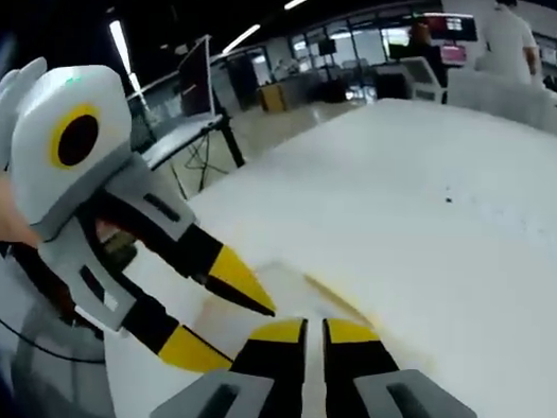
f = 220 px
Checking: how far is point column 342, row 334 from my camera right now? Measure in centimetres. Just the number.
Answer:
8.3
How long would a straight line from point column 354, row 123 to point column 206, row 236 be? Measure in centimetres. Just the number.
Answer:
65.4
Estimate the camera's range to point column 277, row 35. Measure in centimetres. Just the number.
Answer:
414.1
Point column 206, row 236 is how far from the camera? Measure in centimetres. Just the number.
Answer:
12.3
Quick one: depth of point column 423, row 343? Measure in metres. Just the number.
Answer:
0.143
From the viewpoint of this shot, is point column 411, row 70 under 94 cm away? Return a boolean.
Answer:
False
